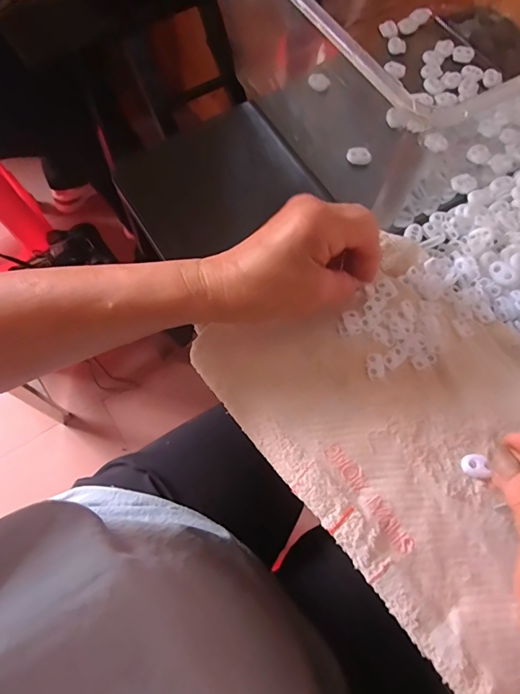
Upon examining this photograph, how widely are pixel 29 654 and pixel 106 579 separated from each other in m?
0.047

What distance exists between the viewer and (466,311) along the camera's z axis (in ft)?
1.114

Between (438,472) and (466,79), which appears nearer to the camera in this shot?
(438,472)

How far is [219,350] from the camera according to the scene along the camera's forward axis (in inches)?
13.00

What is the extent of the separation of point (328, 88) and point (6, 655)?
0.508 metres

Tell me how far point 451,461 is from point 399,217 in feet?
0.671

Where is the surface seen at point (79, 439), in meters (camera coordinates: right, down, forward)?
(-0.450, 0.229, 1.077)

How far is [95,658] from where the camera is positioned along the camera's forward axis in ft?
0.630

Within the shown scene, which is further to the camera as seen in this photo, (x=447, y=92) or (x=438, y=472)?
(x=447, y=92)

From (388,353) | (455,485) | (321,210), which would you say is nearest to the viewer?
(321,210)

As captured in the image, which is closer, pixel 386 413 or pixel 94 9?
pixel 386 413

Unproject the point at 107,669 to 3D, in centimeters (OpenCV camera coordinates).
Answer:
(-6.8, 14.3, 19.2)

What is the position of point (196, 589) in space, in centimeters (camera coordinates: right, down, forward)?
(-4.1, 15.5, 27.8)

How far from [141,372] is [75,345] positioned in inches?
31.37

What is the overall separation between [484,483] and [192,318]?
0.225m

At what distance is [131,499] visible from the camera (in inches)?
16.83

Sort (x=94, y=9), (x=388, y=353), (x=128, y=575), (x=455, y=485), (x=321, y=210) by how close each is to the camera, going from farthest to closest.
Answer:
(x=94, y=9)
(x=388, y=353)
(x=455, y=485)
(x=321, y=210)
(x=128, y=575)

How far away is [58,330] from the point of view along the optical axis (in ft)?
0.931

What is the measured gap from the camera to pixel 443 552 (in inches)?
10.77

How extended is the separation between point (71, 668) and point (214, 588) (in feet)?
0.421

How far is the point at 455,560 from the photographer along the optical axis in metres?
0.272

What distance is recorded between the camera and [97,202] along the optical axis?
1328 mm

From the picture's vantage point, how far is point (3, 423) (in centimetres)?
102.0
